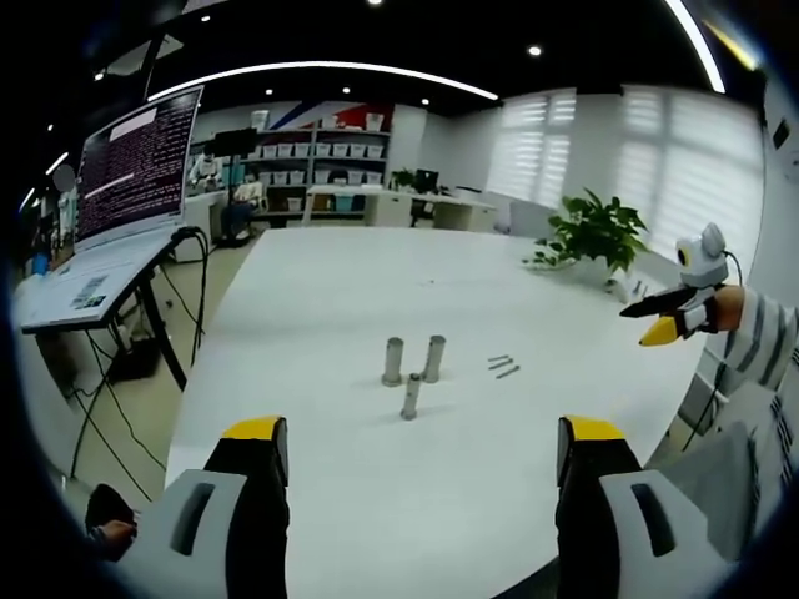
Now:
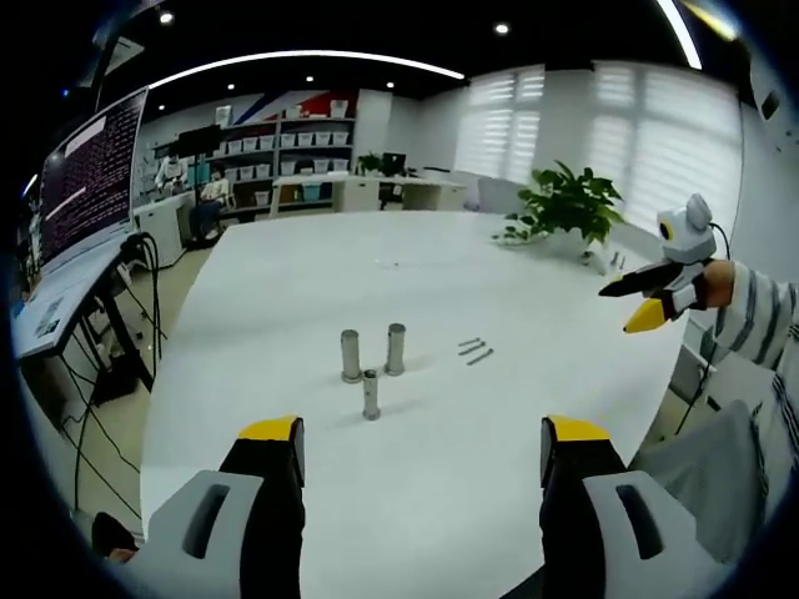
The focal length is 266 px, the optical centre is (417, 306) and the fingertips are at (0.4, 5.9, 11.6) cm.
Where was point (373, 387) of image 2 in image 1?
[415, 389]
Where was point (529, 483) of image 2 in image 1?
[545, 486]
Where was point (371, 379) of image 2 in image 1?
[415, 382]
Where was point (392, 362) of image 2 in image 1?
[430, 370]
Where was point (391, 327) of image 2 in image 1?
[432, 338]
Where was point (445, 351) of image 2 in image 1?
[475, 364]
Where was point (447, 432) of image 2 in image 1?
[475, 436]
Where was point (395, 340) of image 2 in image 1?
[435, 350]
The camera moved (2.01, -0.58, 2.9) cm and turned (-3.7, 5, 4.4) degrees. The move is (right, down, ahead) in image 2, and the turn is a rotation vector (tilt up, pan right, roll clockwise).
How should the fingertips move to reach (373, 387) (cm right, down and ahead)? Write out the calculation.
Match in image 1: (415, 389)
Lens distortion: too large to triangulate
Estimated depth ~ 23.5 cm
Right of the camera ~ -4.1 cm
Down from the camera ~ 7.5 cm
Offset = (right, down, depth) - fingertips = (-4.1, 7.5, 23.5) - (0.4, 5.9, 11.6) = (-4.5, 1.6, 11.9) cm
Would closing now pinch that exact spot? no
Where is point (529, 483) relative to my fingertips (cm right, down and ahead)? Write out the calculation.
Match in image 1: (545, 486)
Lens distortion: too large to triangulate
Estimated depth ~ 20.0 cm
Right of the camera ~ 11.0 cm
Down from the camera ~ 17.4 cm
Offset = (right, down, depth) - fingertips = (11.0, 17.4, 20.0) - (0.4, 5.9, 11.6) = (10.6, 11.5, 8.4) cm
Would closing now pinch that exact spot? no
